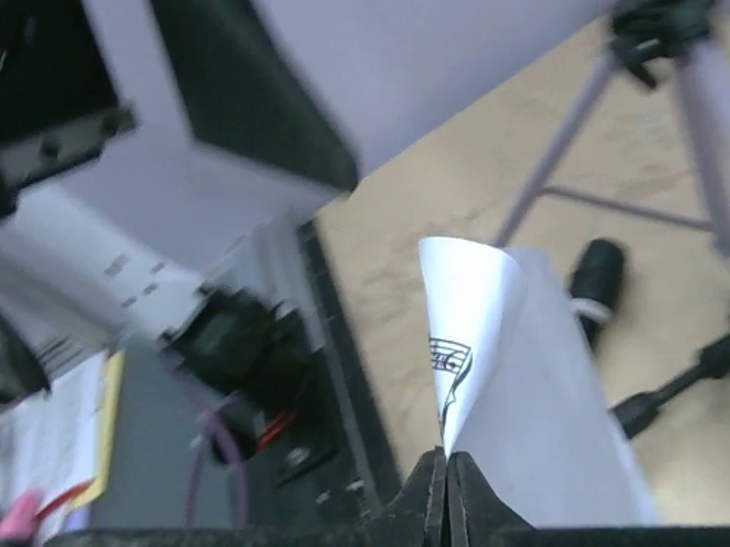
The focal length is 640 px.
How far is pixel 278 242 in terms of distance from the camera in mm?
833

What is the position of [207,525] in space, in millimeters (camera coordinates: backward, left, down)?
(-606, 146, 236)

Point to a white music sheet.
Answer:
[514,386]

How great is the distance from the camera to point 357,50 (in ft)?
2.49

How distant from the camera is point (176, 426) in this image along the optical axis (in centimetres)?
71.9

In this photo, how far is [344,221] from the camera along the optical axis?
2.607 ft

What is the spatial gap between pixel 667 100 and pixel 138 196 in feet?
2.02

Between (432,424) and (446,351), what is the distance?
1.311 ft

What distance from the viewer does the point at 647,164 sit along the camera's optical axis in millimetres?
574

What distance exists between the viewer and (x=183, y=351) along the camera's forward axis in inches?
21.41

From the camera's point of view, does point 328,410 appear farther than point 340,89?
No

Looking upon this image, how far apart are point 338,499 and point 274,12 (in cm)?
51.2

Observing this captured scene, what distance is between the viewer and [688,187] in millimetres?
530

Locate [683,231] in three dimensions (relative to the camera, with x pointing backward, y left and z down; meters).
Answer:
(-0.507, -0.269, -0.036)

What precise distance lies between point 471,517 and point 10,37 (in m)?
0.19

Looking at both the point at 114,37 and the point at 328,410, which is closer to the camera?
the point at 328,410

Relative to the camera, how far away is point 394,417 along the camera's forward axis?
0.56 metres

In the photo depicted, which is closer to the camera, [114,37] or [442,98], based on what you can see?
[114,37]
